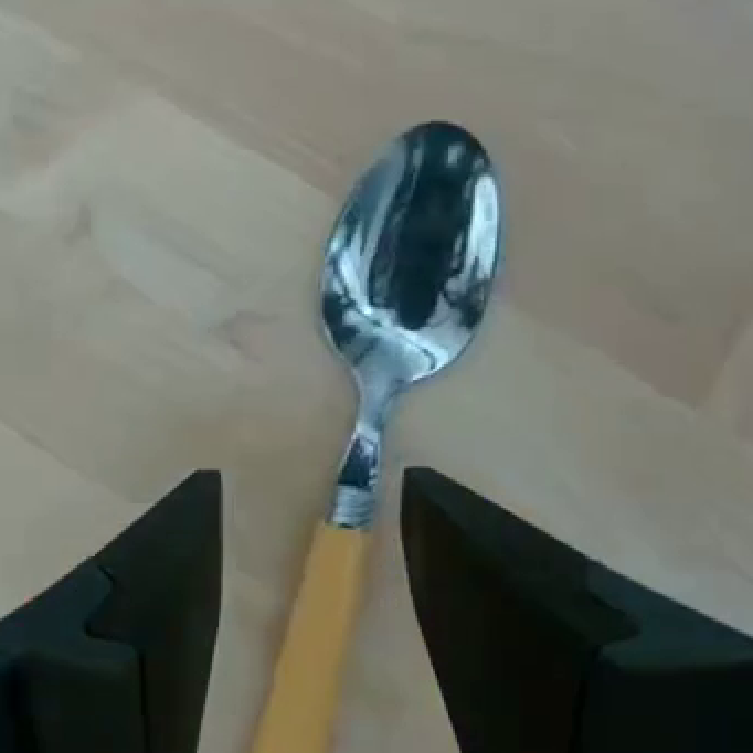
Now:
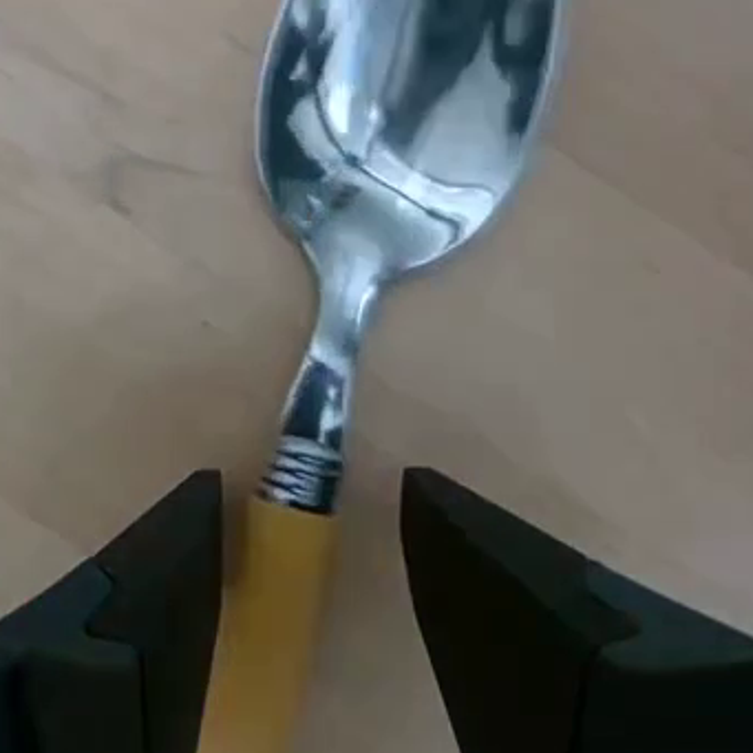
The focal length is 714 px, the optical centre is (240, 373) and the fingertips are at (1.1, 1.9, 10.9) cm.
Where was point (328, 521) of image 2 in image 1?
[369, 535]
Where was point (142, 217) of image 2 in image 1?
[249, 351]
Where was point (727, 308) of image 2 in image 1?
[624, 398]
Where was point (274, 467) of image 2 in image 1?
[333, 505]
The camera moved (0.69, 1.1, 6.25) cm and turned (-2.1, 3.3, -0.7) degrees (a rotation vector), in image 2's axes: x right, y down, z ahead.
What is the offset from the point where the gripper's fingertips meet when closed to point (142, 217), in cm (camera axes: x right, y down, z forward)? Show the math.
Match in image 1: (249, 351)
Lens distortion: small
Without the rotation = (249, 351) rotated by (2.1, -3.3, 0.7) degrees = (208, 325)
Disparity in y = 325 - 217 = 108 px
Pixels from centre = 325 - 373 = -48 px
Depth = (focal length * move down - pixels from centre * move ahead) / disparity = (714 * 1.1 - (-48) * 6.25) / 108 = (785.4 - (-300)) / 108 = 1085.4 / 108 = 10.1 cm
Right of the camera = (x - centre x) * depth / focal length = (142 - 240) * 10.1 / 714 = -1.4 cm
Down from the camera = (y - centre y) * depth / focal length = (217 - 373) * 10.1 / 714 = -2.2 cm
Offset = (right, down, depth) - fingertips = (-1.4, -2.2, 10.1) - (1.1, 1.9, 10.9) = (-2.5, -4.1, -0.8) cm
Is that point where the fingertips would close? no
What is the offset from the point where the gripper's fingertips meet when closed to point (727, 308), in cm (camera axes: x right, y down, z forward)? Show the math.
Match in image 1: (624, 398)
Lens distortion: small
Without the rotation = (624, 398) rotated by (2.1, -3.3, 0.7) degrees = (572, 376)
Disparity in x = 572 - 727 = -155 px
Pixels from centre = 572 - 240 = 332 px
Depth = (focal length * move right - pixels from centre * move ahead) / disparity = (714 * 0.69 - 332 * 6.25) / (-155) = (492.66 - 2075) / (-155) = -1582.34 / (-155) = 10.2 cm
Right of the camera = (x - centre x) * depth / focal length = (727 - 240) * 10.2 / 714 = 7.0 cm
Down from the camera = (y - centre y) * depth / focal length = (308 - 373) * 10.2 / 714 = -0.9 cm
Offset = (right, down, depth) - fingertips = (7.0, -0.9, 10.2) - (1.1, 1.9, 10.9) = (5.9, -2.8, -0.7) cm
Is that point where the fingertips would close? no
